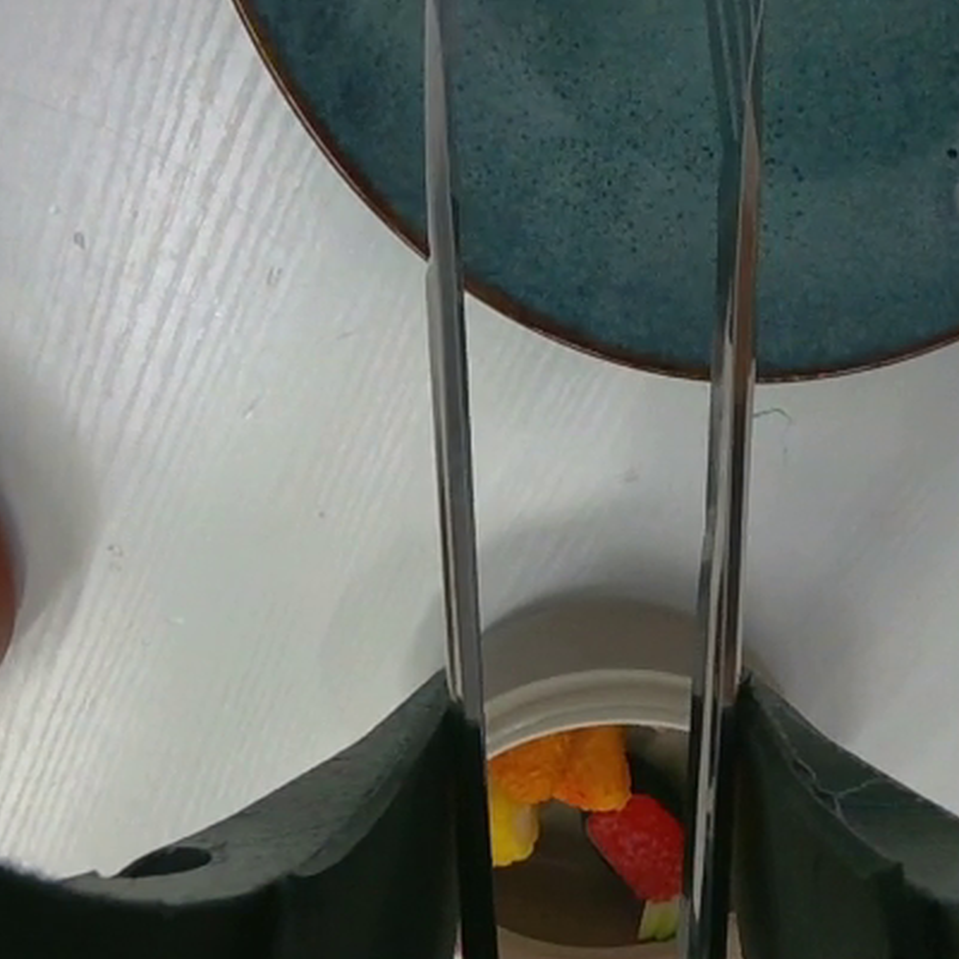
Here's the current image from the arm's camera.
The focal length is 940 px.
Are my finger tips less than 3 inches off from the plate at 871,163?
No
